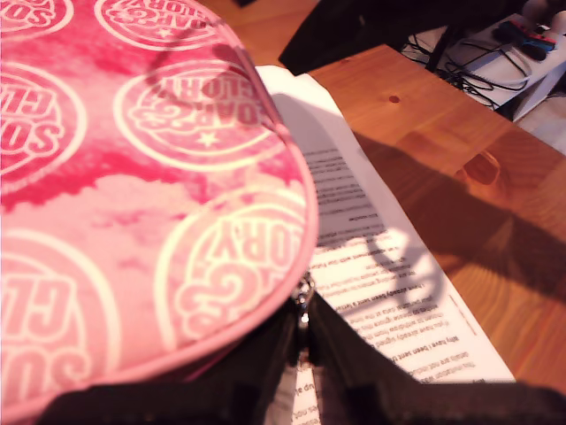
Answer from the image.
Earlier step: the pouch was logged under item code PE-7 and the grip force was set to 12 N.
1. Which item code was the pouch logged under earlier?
The pouch was logged under item code PE-7.
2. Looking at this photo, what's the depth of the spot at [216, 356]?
about 9.1 centimetres
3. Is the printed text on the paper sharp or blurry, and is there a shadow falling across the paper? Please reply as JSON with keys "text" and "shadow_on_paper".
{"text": "blurry", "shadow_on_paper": true}
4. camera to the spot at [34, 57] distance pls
about 12.5 centimetres
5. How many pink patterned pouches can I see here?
There is one pink patterned pouch.
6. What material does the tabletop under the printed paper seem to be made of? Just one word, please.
Wood
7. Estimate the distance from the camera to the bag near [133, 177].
about 10.3 centimetres
